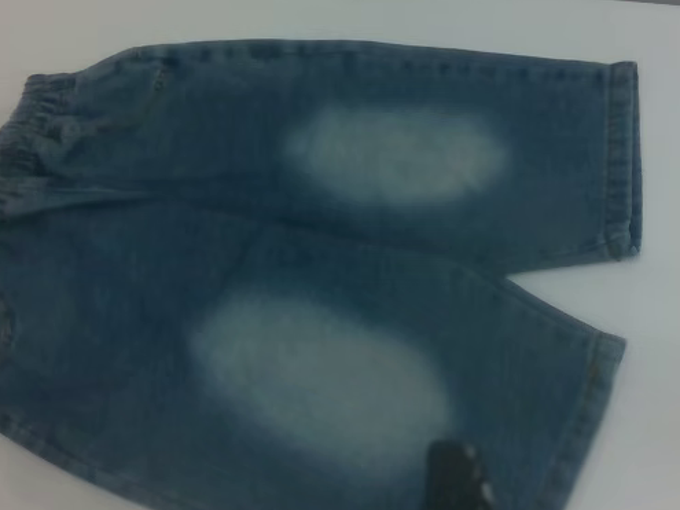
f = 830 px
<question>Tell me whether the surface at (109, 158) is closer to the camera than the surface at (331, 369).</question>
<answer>no</answer>
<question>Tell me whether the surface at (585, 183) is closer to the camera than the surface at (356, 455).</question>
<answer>no</answer>
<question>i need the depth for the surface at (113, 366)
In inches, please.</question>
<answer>22.8</answer>
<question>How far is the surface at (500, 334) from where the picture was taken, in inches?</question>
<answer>21.4</answer>
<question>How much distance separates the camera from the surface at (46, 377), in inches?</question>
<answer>23.0</answer>
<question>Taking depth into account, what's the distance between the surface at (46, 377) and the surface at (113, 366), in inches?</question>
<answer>1.9</answer>
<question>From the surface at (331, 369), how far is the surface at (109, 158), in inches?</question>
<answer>11.2</answer>
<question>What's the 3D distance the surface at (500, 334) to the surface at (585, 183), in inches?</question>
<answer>5.5</answer>
